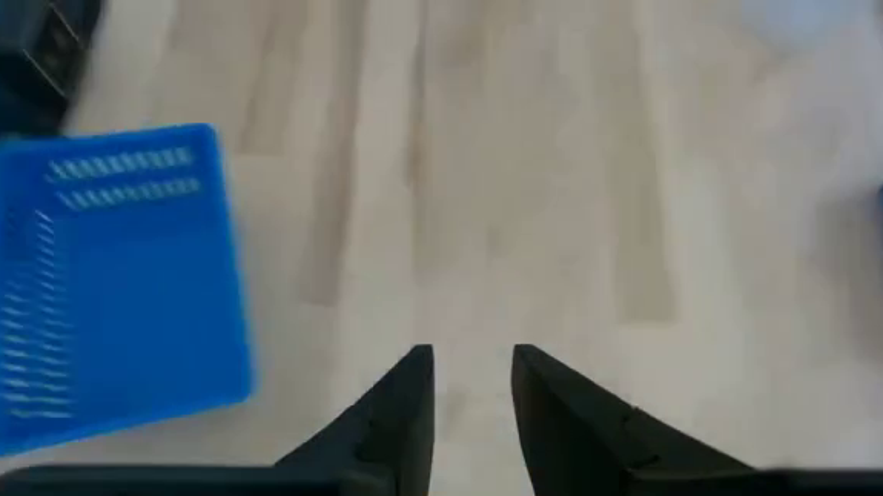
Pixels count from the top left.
<question>how much do we shift the wrist sideways to center the fingers on the blue basket at column 109, row 329
Use centimeters. A rough figure will do.</question>
<answer>left: 19</answer>
<question>I want to know how far the blue basket at column 109, row 329 is from the camera. Use centimeters. A rough figure will do.</question>
<answer>28</answer>
